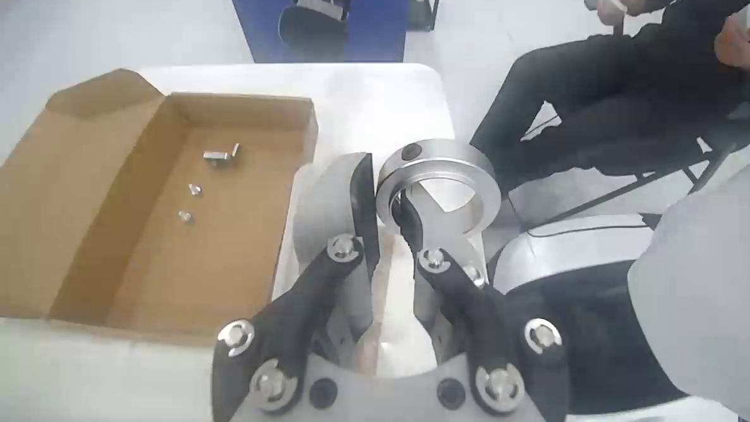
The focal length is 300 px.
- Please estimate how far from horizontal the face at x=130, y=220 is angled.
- 80 deg
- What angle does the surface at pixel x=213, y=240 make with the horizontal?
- 1 deg
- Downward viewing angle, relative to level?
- 64 deg
